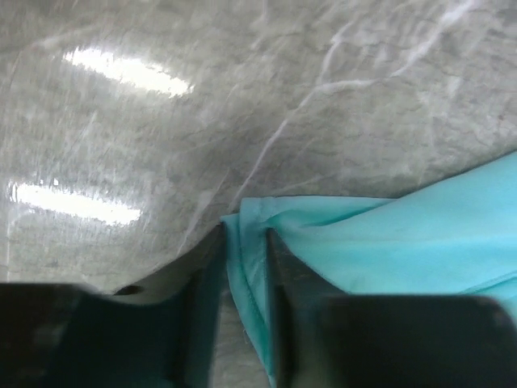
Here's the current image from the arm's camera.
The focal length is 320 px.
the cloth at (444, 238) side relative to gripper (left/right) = right
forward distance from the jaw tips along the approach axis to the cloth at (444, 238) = 1.0 centimeters
